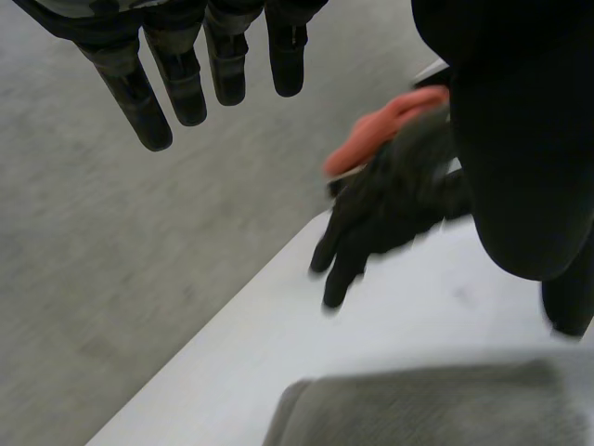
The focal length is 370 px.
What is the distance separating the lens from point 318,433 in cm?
32.6

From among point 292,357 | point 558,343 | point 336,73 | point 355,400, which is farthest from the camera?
point 336,73

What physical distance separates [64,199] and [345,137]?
846mm

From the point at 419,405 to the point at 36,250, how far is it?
1.895ft

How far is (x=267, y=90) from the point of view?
0.980 m

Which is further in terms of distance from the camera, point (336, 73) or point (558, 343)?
point (336, 73)

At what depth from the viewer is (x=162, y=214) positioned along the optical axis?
711 mm

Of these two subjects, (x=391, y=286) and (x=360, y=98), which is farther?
(x=360, y=98)

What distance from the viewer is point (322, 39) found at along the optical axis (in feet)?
3.973

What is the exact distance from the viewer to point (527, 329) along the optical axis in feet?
1.025

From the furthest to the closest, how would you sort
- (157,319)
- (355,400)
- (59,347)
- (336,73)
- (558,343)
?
(336,73) > (157,319) > (59,347) > (355,400) > (558,343)

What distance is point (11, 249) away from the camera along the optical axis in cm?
53.7

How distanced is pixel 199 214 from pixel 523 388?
2.105 ft

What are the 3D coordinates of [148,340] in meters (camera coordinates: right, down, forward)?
(-0.268, 0.204, 0.647)

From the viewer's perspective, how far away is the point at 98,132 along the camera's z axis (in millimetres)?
655

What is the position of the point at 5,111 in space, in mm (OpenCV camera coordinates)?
(-456, -178, 563)

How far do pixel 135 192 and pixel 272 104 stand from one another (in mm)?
467

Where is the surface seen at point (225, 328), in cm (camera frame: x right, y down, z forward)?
(-13.2, 18.5, 65.7)

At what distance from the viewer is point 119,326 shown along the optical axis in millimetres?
619

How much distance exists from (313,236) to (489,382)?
23.16 inches

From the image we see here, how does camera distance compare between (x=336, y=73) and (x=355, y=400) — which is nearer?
(x=355, y=400)

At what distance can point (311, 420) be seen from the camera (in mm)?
345

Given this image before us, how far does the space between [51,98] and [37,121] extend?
0.161 feet
